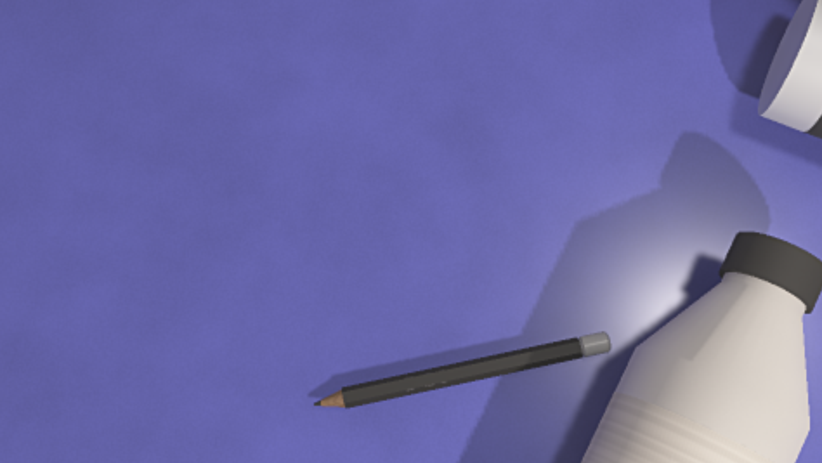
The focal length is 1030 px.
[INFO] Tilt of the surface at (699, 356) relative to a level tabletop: 40°
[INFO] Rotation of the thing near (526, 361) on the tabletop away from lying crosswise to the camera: 12°
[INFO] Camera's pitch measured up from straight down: 11°
